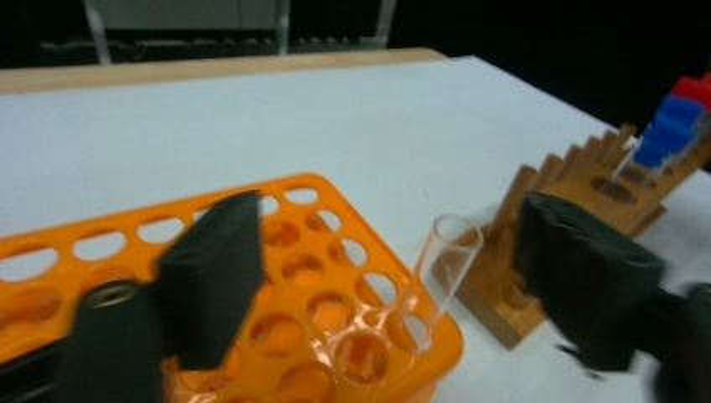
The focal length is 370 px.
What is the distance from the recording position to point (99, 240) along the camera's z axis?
20.1 cm

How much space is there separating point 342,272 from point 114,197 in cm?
16.7

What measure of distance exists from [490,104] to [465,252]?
41.5 centimetres

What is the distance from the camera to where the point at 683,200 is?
1.214 feet

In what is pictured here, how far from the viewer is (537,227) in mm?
82

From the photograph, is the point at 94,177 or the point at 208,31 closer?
the point at 94,177

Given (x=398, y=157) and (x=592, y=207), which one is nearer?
(x=592, y=207)

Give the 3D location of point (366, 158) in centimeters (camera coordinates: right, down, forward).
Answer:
(0.9, -3.8, 31.8)

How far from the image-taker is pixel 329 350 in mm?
128

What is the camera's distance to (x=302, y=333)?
131 mm

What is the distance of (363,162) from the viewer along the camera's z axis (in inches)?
12.29

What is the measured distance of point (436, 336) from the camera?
0.140 metres

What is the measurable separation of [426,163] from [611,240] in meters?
0.266

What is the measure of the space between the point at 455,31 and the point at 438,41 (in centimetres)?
8.9

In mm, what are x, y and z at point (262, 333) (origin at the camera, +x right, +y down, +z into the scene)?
(-34, 48, 133)

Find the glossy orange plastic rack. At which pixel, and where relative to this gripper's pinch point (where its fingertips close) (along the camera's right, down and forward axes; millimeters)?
(331, 324), offset (-19, 40, 27)

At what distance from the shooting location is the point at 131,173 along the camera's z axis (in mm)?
247

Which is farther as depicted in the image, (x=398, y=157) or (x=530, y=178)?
(x=398, y=157)

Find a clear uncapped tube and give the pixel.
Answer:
[448, 274]
